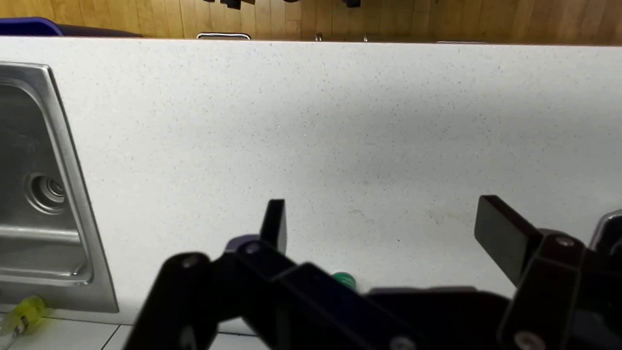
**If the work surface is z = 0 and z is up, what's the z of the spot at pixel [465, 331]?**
50.8 cm

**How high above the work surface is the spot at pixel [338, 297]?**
50.5 cm

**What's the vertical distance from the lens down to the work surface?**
57.1 cm

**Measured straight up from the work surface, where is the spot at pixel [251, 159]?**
0.0 cm

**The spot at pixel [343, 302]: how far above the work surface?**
50.6 cm

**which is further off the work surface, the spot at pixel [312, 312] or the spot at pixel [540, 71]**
the spot at pixel [312, 312]

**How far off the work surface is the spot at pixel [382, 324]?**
51.3 cm

